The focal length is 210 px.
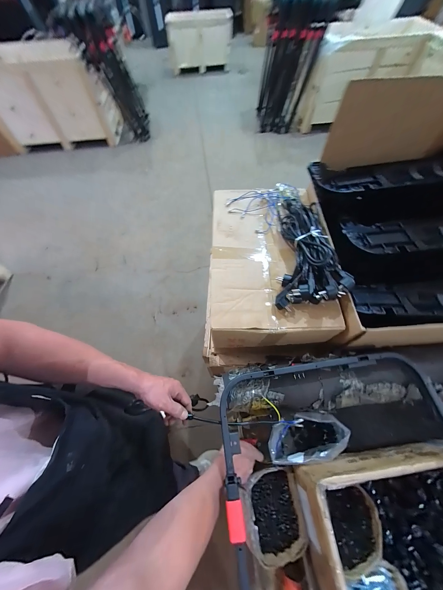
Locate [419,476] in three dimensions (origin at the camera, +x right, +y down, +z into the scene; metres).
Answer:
(0.503, 0.462, 0.533)

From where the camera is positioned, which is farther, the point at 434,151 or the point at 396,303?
the point at 434,151

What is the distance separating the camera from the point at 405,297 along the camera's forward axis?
0.595 meters

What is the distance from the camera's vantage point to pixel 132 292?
1.716 metres

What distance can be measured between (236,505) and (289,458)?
252mm

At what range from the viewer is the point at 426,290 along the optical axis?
24.99 inches

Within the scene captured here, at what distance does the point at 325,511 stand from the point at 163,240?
200.0 centimetres

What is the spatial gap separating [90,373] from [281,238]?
635mm

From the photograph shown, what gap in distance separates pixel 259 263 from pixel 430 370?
1.740 feet

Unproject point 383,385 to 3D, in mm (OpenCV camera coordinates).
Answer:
(393, 221, 507)

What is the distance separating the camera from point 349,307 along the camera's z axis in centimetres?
52.6

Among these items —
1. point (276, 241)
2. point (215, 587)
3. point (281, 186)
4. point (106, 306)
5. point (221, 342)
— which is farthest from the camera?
point (106, 306)

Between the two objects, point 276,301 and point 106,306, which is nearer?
point 276,301

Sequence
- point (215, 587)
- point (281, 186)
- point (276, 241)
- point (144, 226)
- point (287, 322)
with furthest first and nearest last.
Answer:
point (144, 226), point (215, 587), point (281, 186), point (276, 241), point (287, 322)

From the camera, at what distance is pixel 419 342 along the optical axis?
58.4 centimetres

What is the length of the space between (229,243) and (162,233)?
1.557m

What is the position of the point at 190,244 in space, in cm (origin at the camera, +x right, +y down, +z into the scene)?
(-28.3, -46.7, 192.0)

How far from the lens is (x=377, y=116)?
24.42 inches

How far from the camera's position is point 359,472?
45.5 cm

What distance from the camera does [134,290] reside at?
1714 millimetres

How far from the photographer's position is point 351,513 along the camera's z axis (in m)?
0.507

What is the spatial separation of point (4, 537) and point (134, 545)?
0.189 meters

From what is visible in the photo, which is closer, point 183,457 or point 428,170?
point 428,170
